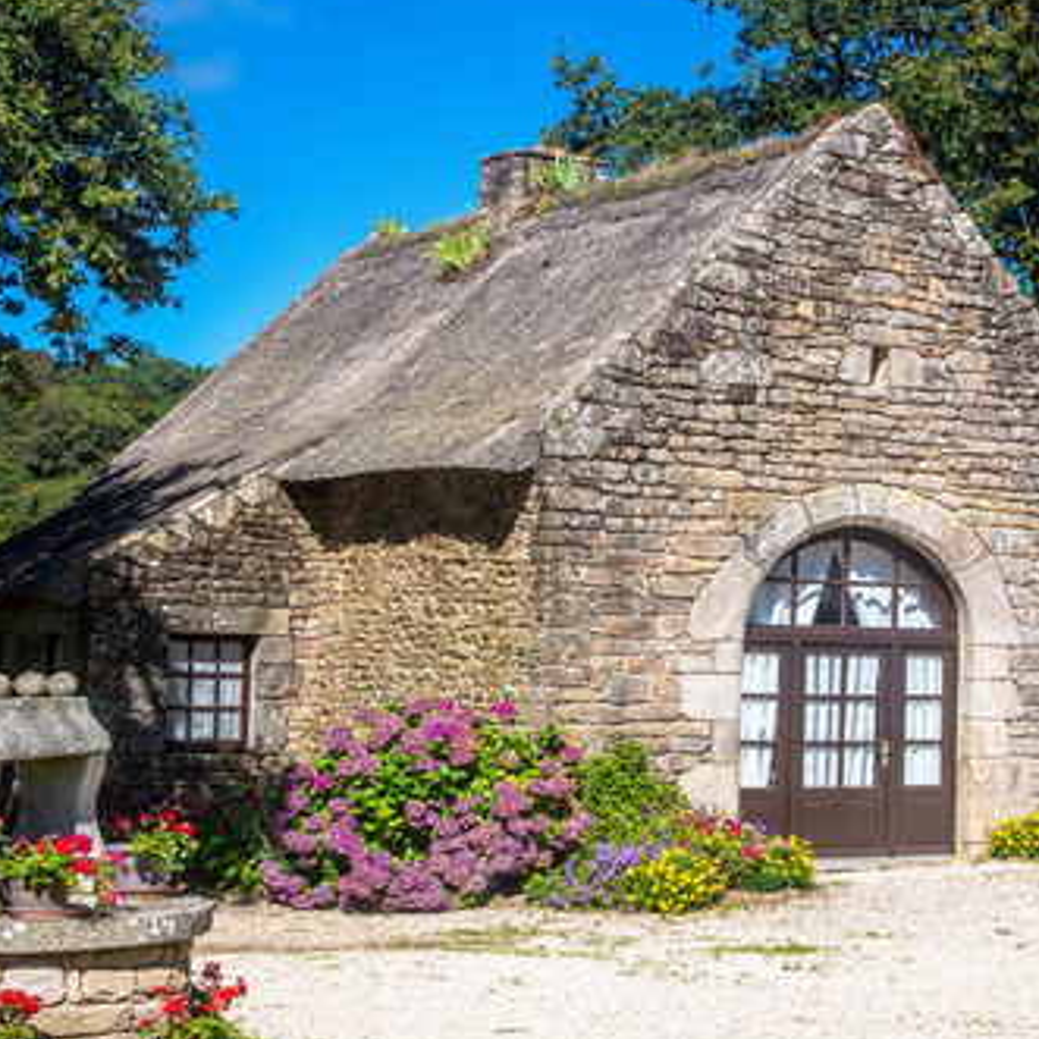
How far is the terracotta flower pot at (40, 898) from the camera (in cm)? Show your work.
Endpoints: (1, 896), (90, 907)
Physical size ~ 34.2 cm
Size in the image = sqrt((90 - 1)**2 + (907 - 896)**2) = 90 px
Focal length ~ 1980 px
Distance = focal length * physical size / size in the image = 1980 * 34.2 / 90 = 752.4 cm
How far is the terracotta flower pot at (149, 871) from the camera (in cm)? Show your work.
Endpoints: (113, 882), (183, 882)
Physical size ~ 29.7 cm
Size in the image = 183 - 113 = 70 px
Distance = focal length * physical size / size in the image = 1980 * 29.7 / 70 = 840.1 cm
